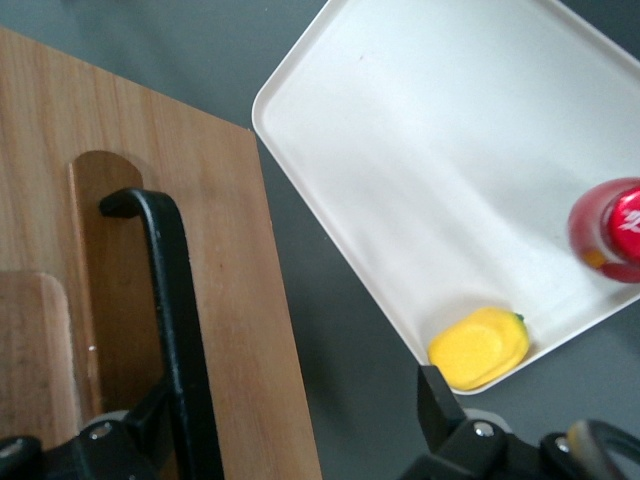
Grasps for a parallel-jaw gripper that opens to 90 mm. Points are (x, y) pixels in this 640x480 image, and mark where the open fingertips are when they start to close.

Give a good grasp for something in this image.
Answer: [[441, 311], [531, 371]]

